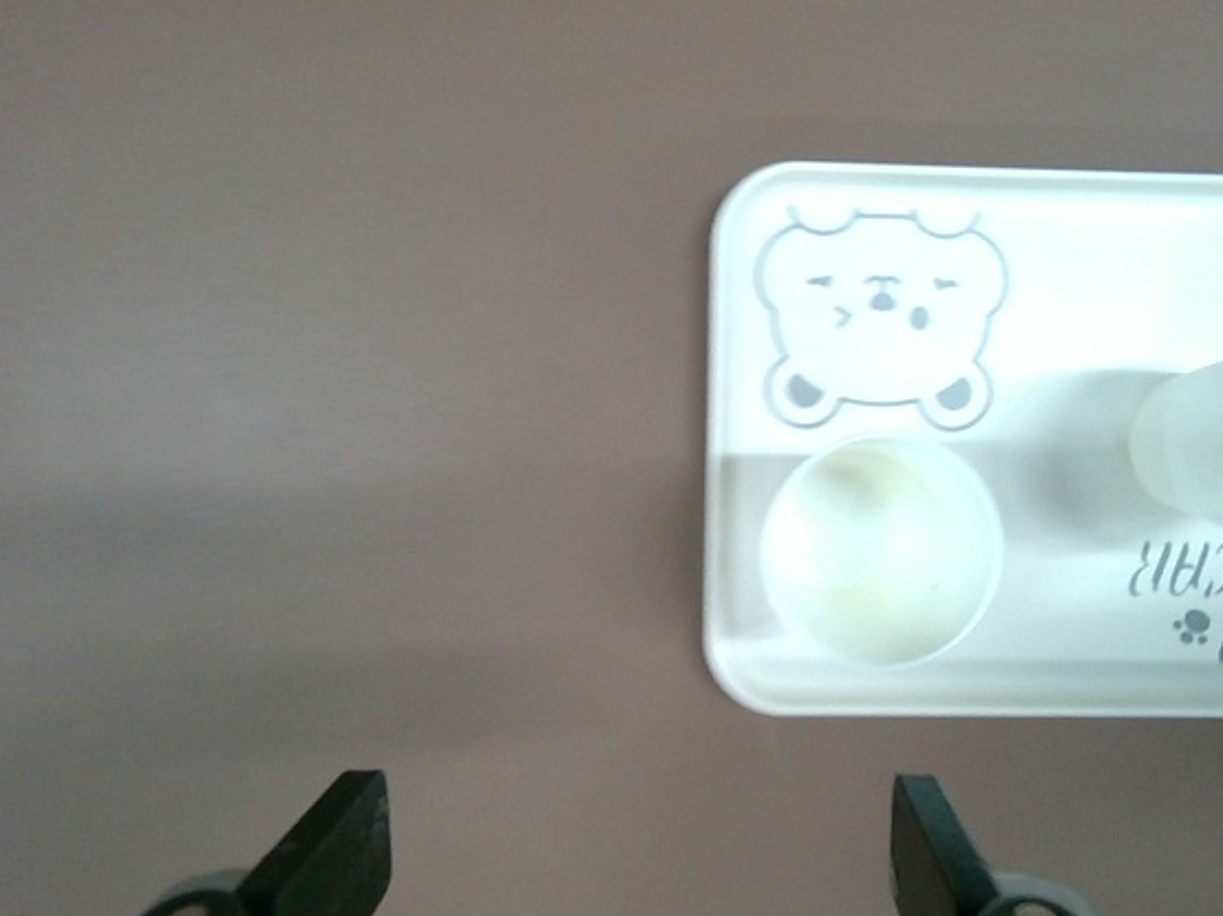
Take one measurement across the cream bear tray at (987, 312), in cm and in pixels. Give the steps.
True size ~ 22.5 cm
Edge pixels: (1048, 713), (1050, 172)
Size in the image = sqrt((1050 - 1048)**2 + (713 - 172)**2) = 541 px
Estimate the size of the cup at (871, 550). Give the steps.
True size ~ 9.6 cm
Edge pixels: (760, 550), (1001, 550)
Size in the image = 1001 - 760 = 241 px
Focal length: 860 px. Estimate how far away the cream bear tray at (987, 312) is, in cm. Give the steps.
Depth = focal length * true size / size in the image = 860 * 22.5 / 541 = 35.8 cm
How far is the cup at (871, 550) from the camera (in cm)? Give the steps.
Depth = focal length * true size / size in the image = 860 * 9.6 / 241 = 34.3 cm
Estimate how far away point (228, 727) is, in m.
0.358
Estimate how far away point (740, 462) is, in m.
0.352
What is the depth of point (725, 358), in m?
0.350
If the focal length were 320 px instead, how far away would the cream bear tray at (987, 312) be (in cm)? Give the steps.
Depth = focal length * true size / size in the image = 320 * 22.5 / 541 = 13.3 cm
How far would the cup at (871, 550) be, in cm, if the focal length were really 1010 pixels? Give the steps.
Depth = focal length * true size / size in the image = 1010 * 9.6 / 241 = 40.2 cm
